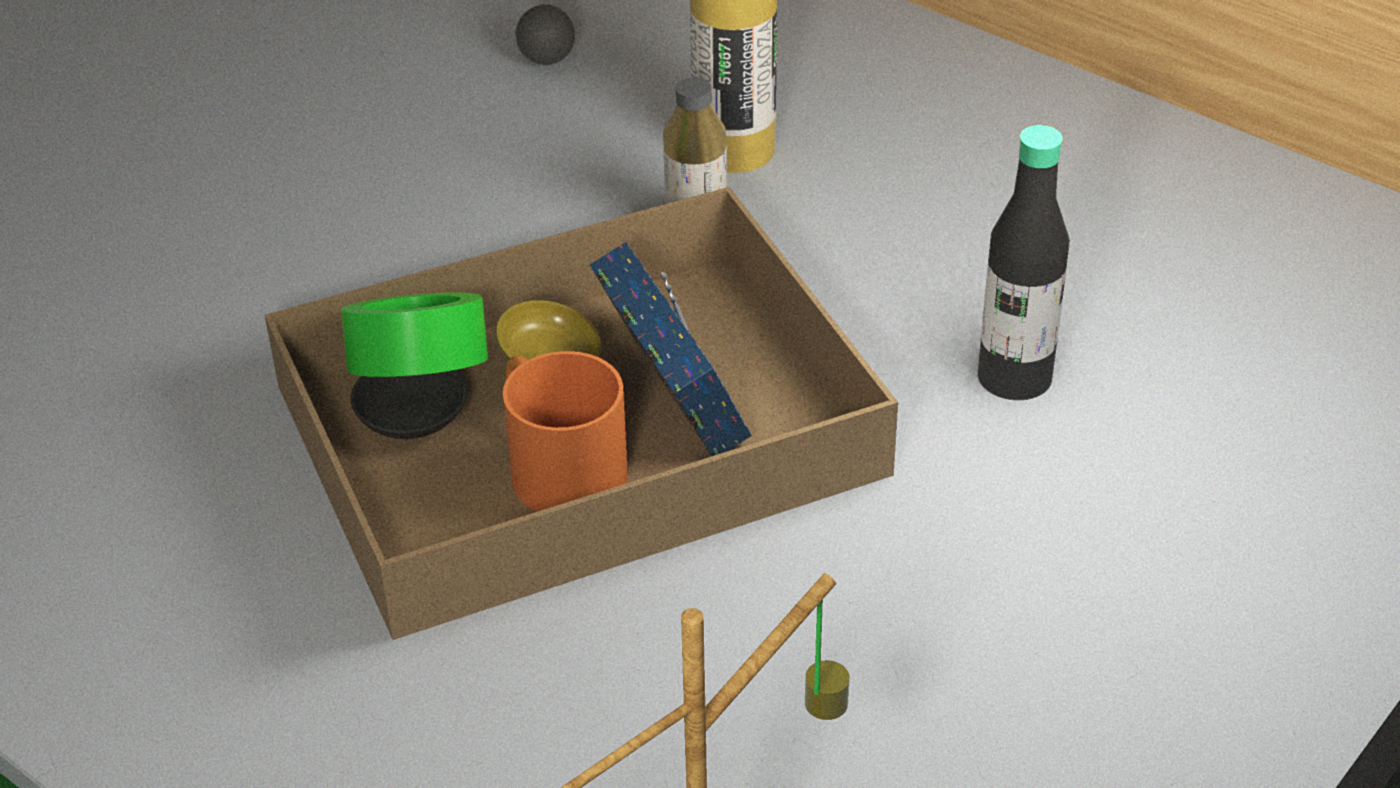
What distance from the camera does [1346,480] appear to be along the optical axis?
5.263ft

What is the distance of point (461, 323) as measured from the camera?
1600 mm

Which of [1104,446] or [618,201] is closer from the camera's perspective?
[1104,446]

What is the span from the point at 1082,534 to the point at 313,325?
2.032 feet

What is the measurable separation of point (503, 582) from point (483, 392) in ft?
0.753

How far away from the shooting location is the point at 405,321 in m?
1.581

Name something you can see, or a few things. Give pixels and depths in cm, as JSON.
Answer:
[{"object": "bottle", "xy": [1025, 276], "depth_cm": 159.6}]

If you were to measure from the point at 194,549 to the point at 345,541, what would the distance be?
0.366 feet

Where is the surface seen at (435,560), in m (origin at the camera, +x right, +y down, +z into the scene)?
(-0.183, 0.115, 1.466)

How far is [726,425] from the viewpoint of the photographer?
5.277 ft

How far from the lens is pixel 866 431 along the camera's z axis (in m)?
1.571

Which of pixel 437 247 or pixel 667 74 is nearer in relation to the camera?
pixel 437 247

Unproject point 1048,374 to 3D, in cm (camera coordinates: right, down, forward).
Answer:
(27.6, -1.5, 167.4)

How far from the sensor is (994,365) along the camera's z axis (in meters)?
1.665

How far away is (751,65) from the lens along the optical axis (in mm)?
1844

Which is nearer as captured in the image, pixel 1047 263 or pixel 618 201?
pixel 1047 263

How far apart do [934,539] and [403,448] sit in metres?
0.416

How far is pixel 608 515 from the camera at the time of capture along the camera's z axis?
4.956 ft
